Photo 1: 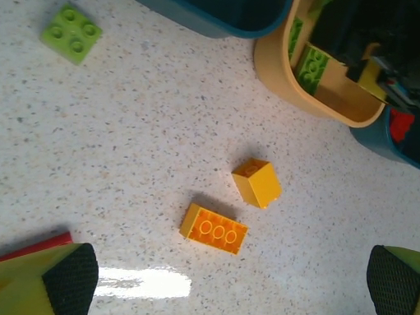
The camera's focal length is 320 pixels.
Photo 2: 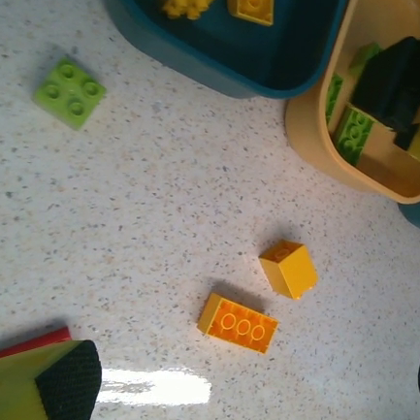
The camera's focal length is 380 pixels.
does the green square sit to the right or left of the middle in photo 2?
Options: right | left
left
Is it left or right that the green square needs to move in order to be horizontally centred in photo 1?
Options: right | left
right
